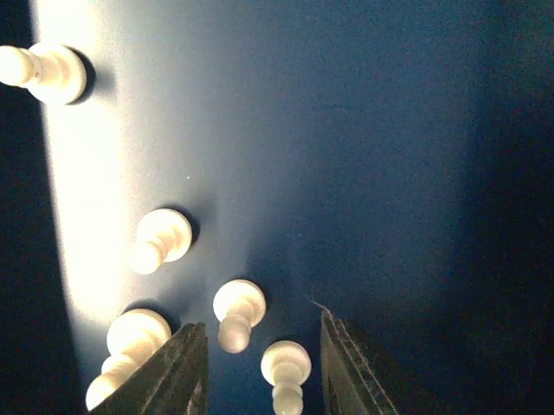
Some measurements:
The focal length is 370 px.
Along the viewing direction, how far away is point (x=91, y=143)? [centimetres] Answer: About 10.5 centimetres from the camera.
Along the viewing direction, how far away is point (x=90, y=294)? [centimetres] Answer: About 11.6 centimetres from the camera.
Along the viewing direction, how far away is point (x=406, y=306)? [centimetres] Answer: About 11.8 centimetres from the camera.
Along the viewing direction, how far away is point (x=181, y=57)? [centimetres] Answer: About 10.0 centimetres from the camera.
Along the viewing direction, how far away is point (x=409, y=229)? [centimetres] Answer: About 11.2 centimetres from the camera.
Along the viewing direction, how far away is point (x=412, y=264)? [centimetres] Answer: About 11.5 centimetres from the camera.
